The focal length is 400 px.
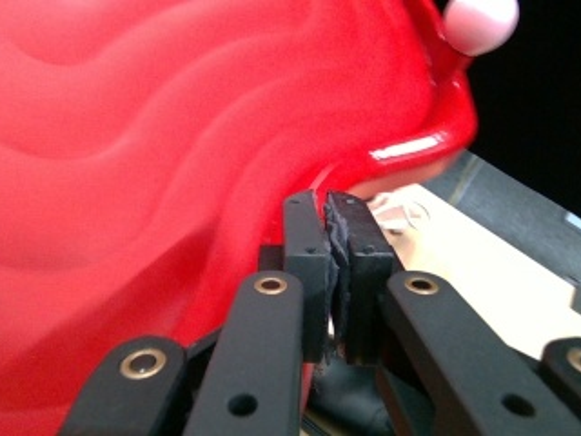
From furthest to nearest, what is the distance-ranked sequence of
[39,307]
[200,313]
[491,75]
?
[491,75] > [200,313] > [39,307]

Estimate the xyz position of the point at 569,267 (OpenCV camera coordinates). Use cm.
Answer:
(101.9, 18.3, 145.4)

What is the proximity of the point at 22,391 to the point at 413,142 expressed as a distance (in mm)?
155

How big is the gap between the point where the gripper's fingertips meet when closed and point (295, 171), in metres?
0.044

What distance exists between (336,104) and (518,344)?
1.522 feet

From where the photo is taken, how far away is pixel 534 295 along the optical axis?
539 mm

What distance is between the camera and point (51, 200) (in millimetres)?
103

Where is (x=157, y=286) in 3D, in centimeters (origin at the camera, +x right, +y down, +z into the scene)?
(-4.0, 2.0, 11.7)

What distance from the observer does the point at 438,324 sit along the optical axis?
6.3 cm

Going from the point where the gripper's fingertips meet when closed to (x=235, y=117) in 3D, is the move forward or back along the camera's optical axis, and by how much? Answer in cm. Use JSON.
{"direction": "forward", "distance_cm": 2.8}

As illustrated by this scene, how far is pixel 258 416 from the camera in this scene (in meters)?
0.047

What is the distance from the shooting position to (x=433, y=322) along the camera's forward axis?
0.064 m

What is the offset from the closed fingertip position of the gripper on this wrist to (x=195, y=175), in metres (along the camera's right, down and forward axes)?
(-0.038, -0.016, 0.016)

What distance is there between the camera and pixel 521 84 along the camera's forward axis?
1.134 m

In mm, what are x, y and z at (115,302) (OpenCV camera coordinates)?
(-49, 24, 109)

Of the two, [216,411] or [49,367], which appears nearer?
[216,411]

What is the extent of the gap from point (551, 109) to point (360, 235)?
1.328 metres

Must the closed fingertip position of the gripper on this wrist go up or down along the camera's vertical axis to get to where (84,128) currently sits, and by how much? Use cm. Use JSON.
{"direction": "up", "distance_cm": 2.8}

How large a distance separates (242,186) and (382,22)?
12.1cm

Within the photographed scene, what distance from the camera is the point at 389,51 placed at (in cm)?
19.5

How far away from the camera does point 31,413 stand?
99 millimetres

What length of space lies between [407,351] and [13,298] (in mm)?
94

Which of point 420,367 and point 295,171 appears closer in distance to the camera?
point 420,367

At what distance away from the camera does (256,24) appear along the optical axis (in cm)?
15.0

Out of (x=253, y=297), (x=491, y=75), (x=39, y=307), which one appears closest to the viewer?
(x=253, y=297)

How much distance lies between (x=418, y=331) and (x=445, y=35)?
0.183 meters
